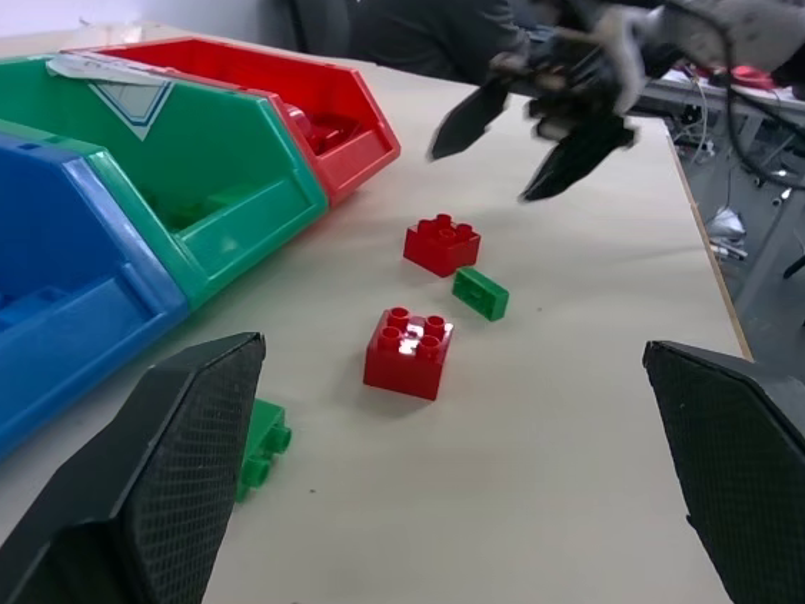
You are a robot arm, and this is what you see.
Input: Quick one: is the red block seen at (408,347) under 0.5 inches wide? (yes/no)
Output: no
Input: Camera distance of the small green block seen at (268,432), in inches?
Output: 7.1 inches from the camera.
